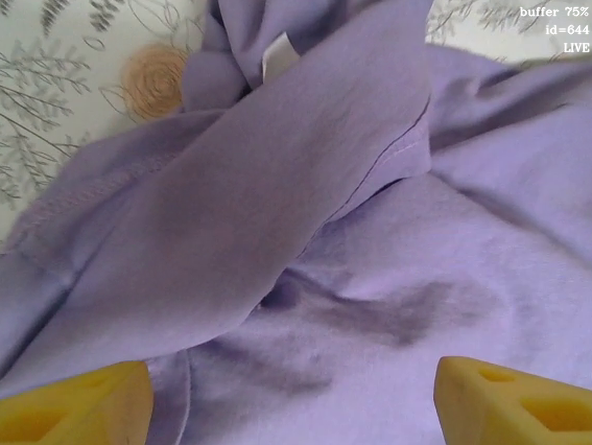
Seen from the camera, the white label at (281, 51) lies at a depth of 170 mm.
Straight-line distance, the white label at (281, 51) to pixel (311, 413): 143 mm.
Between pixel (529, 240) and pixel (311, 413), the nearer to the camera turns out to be pixel (311, 413).
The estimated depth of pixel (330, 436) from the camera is 152 mm.
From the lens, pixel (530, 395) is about 72 mm away.
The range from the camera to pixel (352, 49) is 158 mm.
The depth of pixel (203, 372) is 155 mm.
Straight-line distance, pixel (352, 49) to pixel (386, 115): 29 mm.
